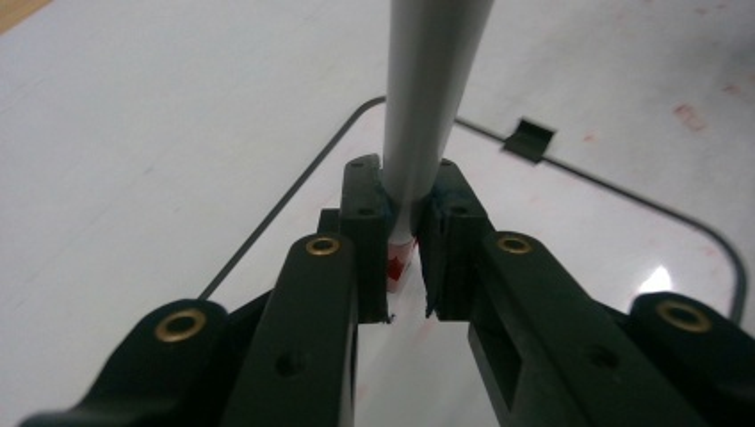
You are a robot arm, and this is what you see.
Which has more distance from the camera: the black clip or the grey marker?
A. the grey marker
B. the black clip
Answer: B
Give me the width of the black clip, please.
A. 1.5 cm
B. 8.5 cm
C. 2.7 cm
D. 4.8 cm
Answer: A
